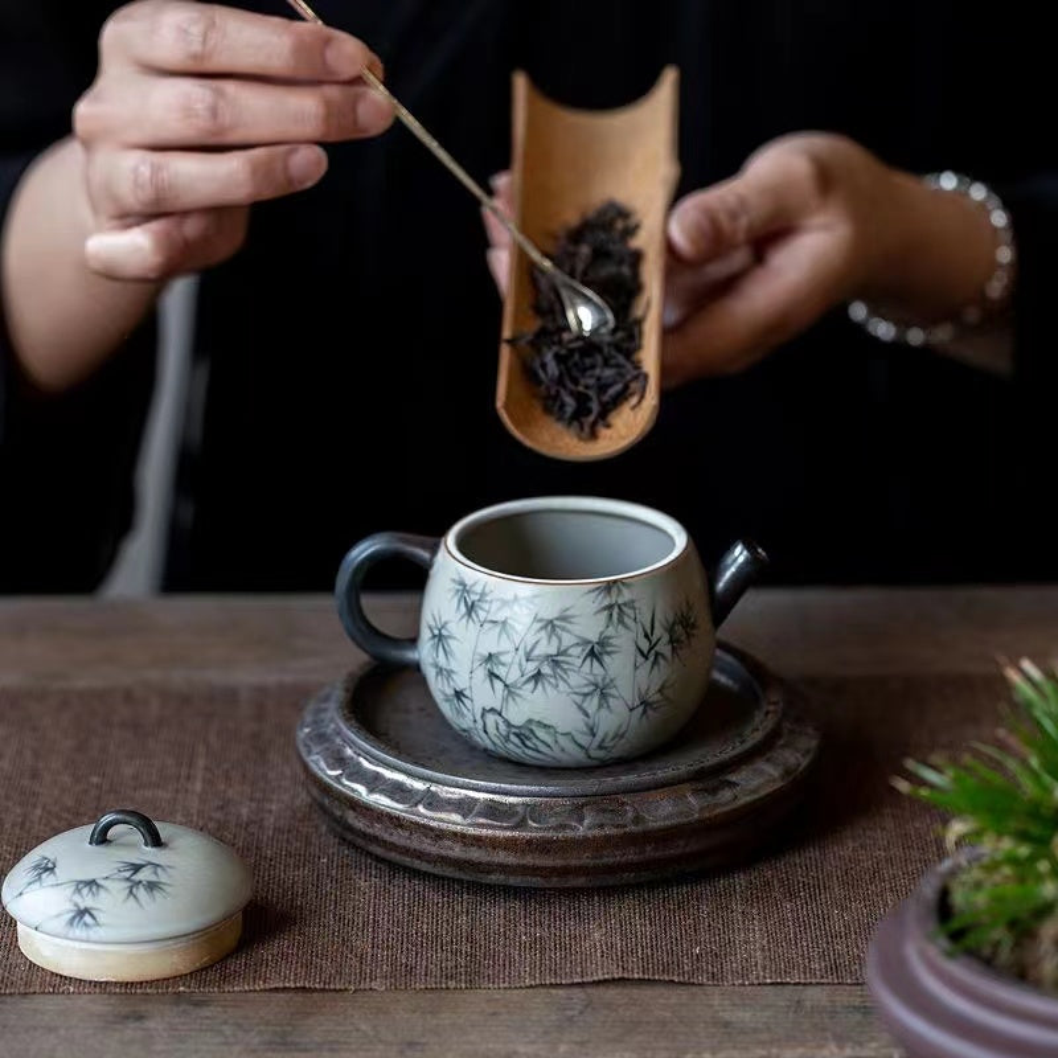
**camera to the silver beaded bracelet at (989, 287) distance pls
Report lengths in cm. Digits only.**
96

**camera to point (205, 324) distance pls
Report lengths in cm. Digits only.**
102

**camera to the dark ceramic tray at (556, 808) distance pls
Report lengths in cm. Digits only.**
66

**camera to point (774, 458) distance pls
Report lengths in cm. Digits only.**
105

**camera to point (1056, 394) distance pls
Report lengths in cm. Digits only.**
100

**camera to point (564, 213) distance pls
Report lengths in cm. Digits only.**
87

